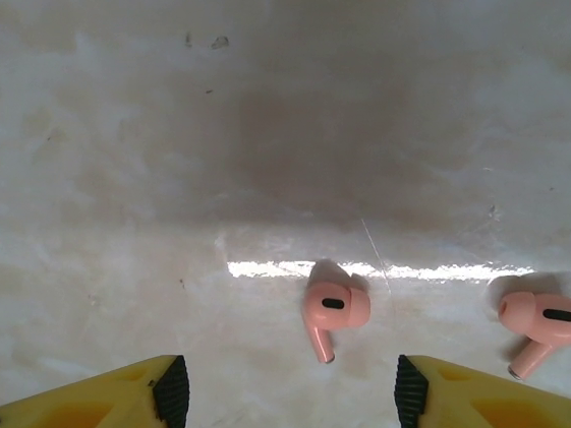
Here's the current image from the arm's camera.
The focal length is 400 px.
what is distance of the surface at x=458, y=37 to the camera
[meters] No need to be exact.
0.11
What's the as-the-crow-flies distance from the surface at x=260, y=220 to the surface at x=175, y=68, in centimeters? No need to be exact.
5
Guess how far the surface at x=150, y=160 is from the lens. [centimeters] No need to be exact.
13
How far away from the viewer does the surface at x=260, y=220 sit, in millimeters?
131
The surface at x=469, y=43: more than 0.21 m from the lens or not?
nope
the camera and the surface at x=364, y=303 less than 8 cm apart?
nope
